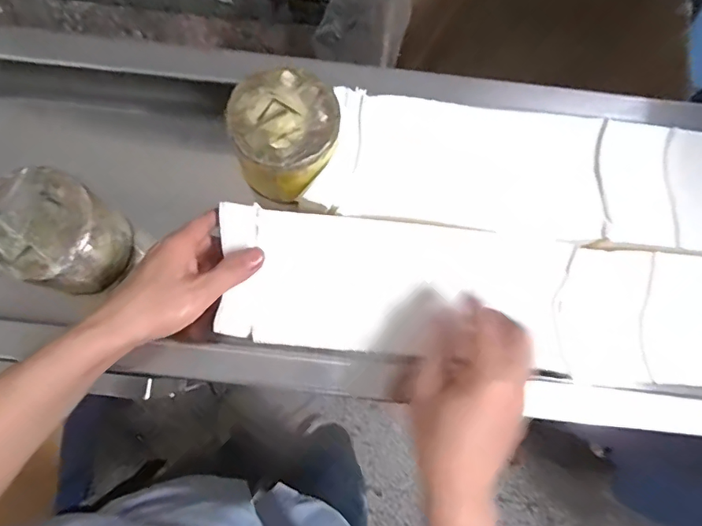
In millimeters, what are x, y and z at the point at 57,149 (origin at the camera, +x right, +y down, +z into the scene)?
(-506, -196, 846)

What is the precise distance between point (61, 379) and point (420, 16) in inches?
30.09

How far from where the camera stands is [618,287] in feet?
1.490

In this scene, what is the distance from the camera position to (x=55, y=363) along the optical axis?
1.128 ft

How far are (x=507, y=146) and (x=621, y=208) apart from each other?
0.115 meters

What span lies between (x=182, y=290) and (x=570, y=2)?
0.730 metres

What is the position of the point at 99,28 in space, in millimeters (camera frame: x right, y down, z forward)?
(-763, -711, 1498)

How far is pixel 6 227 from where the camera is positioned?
39.6 cm

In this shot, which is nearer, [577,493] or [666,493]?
[666,493]

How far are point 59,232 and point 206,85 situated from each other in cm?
20.6

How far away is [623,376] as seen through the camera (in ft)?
1.437

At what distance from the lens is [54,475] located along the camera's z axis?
2.131ft

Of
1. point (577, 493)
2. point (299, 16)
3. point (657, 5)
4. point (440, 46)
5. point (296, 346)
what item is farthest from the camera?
point (299, 16)

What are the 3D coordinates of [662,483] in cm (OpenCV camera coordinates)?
(66.4, 47.3, 111.9)

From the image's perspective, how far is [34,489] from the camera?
0.636 meters

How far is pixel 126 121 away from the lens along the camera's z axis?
901 millimetres

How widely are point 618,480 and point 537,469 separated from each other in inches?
6.93

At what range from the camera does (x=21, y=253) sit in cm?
39.1

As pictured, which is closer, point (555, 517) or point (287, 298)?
point (287, 298)

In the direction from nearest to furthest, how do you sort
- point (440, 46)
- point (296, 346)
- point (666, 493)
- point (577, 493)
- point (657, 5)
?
point (296, 346) < point (657, 5) < point (440, 46) < point (666, 493) < point (577, 493)

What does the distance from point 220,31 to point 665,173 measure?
1337mm

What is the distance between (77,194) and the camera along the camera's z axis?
39.8cm
